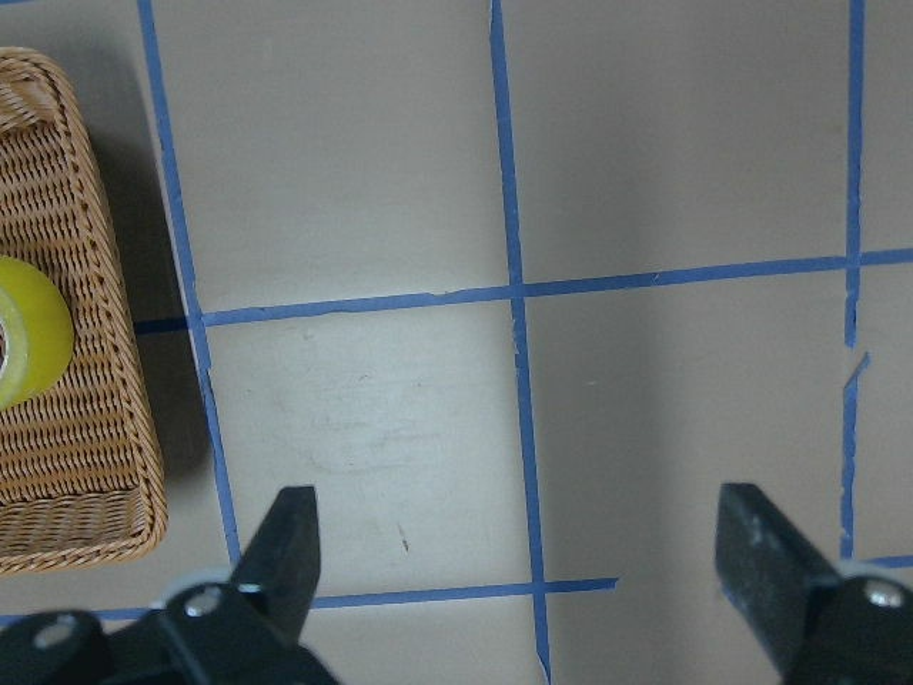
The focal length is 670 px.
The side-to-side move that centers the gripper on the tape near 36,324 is 310 millimetres left.
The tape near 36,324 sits 450 millimetres from the camera.
